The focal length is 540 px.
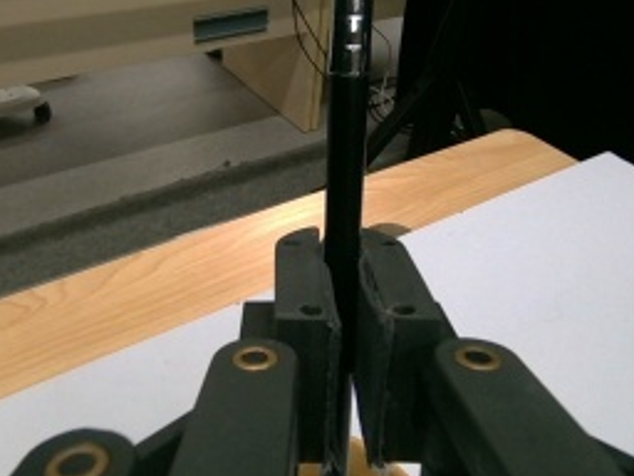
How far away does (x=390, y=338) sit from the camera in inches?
3.14

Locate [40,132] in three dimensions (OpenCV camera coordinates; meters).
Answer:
(-0.863, -0.329, 1.626)

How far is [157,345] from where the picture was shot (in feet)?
1.012

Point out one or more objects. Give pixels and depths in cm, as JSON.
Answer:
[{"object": "thin black pen", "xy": [347, 132], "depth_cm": 9.0}]

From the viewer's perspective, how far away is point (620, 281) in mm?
390

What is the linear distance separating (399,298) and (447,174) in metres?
0.446

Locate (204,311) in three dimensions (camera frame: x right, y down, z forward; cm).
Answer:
(-7.6, 4.9, 35.7)

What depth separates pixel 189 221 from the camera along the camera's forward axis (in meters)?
1.385

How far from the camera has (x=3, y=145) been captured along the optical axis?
1.554 meters

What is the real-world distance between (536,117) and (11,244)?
132.0 cm

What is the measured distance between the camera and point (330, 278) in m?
0.091

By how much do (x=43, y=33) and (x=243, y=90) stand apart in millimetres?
893

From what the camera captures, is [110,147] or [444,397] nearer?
[444,397]

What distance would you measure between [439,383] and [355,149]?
0.133ft

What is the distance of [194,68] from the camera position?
2070mm

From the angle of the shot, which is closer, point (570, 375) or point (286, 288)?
point (286, 288)

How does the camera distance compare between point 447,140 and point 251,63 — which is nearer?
point 447,140

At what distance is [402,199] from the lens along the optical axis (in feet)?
1.560
